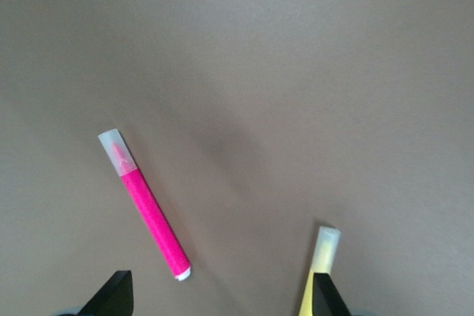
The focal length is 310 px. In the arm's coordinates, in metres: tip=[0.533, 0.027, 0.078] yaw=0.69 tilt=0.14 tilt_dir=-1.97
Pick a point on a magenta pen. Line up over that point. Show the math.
Magenta pen: pixel (132, 178)
Where the gripper would land: (244, 224)
Offset right in the picture: about -0.086 m
Offset up in the picture: about 0.037 m
Picture right, in the arm's axes = (cos(yaw), sin(yaw)) = (cos(0.69), sin(0.69)) = (0.771, 0.637)
Picture up, in the arm's axes = (-sin(yaw), cos(yaw)) = (-0.637, 0.771)
Move = offset right * picture right + offset up * picture up = -0.086 * (0.771, 0.637) + 0.037 * (-0.637, 0.771) = (-0.090, -0.026) m
New position = tip + move = (0.533, 0.027) + (-0.090, -0.026) = (0.443, 0.001) m
Length of the move = sqrt((-0.090)^2 + (-0.026)^2) = 0.094 m
Lined up already (within 0.02 m)? 0.094 >= 0.02, so no
